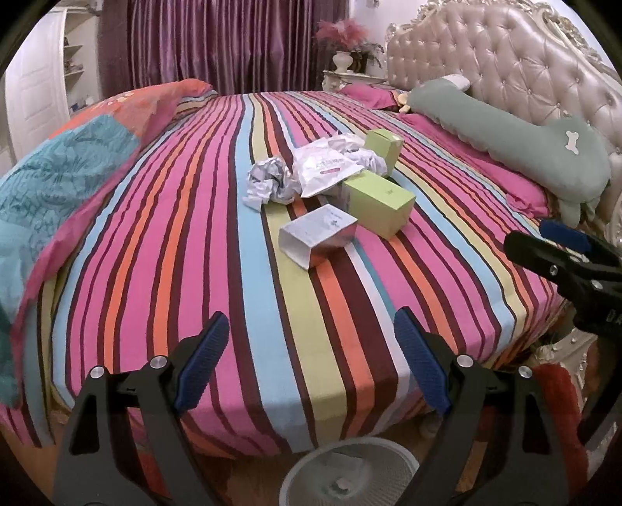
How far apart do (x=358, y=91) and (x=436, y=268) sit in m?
1.258

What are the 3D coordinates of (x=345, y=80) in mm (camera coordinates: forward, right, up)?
(1438, 256, 1284)

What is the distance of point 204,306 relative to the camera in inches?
8.19

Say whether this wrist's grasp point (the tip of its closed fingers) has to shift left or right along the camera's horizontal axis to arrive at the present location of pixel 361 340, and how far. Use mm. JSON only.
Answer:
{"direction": "right", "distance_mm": 45}

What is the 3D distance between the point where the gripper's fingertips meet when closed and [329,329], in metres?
0.080

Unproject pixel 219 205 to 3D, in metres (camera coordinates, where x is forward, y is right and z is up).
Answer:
(0.319, -0.130, 0.067)

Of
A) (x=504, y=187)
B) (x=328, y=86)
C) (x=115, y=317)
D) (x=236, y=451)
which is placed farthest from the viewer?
(x=328, y=86)

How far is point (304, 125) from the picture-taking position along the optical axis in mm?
614

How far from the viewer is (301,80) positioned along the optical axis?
224.4 centimetres

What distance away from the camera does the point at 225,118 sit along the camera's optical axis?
69.3cm

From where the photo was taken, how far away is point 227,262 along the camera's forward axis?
246 millimetres

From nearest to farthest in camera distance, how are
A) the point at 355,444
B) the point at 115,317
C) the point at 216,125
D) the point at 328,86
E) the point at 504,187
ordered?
the point at 115,317 → the point at 355,444 → the point at 504,187 → the point at 216,125 → the point at 328,86

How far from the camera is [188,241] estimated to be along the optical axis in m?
0.266

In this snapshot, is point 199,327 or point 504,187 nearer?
point 199,327

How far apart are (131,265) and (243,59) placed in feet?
8.959

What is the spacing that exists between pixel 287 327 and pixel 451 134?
0.784 m

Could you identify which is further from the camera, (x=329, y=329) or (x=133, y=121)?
(x=133, y=121)

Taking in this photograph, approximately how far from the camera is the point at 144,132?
0.486 m

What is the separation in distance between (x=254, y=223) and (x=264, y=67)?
268.8 cm

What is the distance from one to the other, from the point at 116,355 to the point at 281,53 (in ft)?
9.589

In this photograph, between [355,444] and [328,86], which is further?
[328,86]

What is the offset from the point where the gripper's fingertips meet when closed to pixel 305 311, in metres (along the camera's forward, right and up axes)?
(0.081, -0.005, -0.018)

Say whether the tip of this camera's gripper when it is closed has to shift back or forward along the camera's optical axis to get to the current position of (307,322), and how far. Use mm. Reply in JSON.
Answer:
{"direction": "forward", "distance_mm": 75}

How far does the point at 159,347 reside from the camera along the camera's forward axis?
0.574 ft

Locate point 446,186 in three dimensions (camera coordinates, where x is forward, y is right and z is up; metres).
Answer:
(0.410, 0.270, 0.133)

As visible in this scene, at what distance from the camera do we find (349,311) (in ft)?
0.699

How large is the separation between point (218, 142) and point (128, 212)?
0.948 ft
